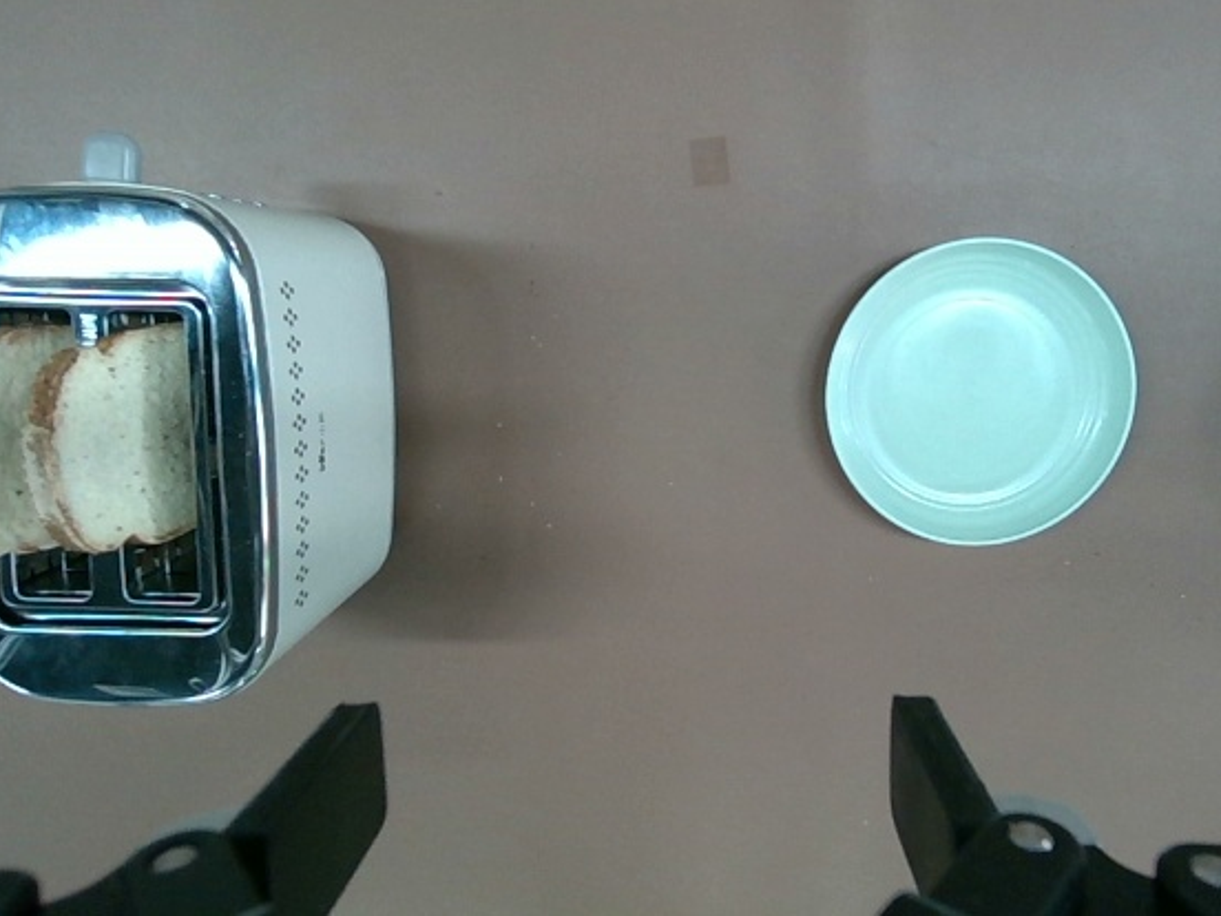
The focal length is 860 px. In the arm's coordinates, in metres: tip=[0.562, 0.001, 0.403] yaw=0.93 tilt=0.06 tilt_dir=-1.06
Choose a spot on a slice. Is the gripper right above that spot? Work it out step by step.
Slice: at (111, 412)
Where the gripper would land: (697, 399)
Gap right in the image ≈ -0.256 m
Gap up in the image ≈ 0.027 m
Image right, in the arm's axes = (cos(yaw), sin(yaw)) = (cos(0.93), sin(0.93)) = (0.598, 0.802)
Image up, in the arm's axes = (-sin(yaw), cos(yaw)) = (-0.802, 0.598)
Move = gap right × image right + gap up × image up = -0.256 × (0.598, 0.802) + 0.027 × (-0.802, 0.598) = (-0.175, -0.189) m
Target = tip + move = (0.562, 0.001) + (-0.175, -0.189) = (0.387, -0.188) m
Distance to move = √((-0.175)² + (-0.189)²) = 0.258 m
Lined up (within 0.02 m)? 0.258 ≥ 0.02, so no
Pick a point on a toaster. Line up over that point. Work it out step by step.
Toaster: at (275, 295)
Where the gripper would land: (697, 399)
Gap right in the image ≈ -0.197 m
Gap up in the image ≈ 0.077 m
Image right, in the arm's axes = (cos(yaw), sin(yaw)) = (cos(0.93), sin(0.93)) = (0.598, 0.802)
Image up, in the arm's axes = (-sin(yaw), cos(yaw)) = (-0.802, 0.598)
Move = gap right × image right + gap up × image up = -0.197 × (0.598, 0.802) + 0.077 × (-0.802, 0.598) = (-0.180, -0.112) m
Target = tip + move = (0.562, 0.001) + (-0.180, -0.112) = (0.382, -0.111) m
Distance to move = √((-0.180)² + (-0.112)²) = 0.212 m
Lined up to begin with (within 0.02 m)? 0.212 ≥ 0.02, so no
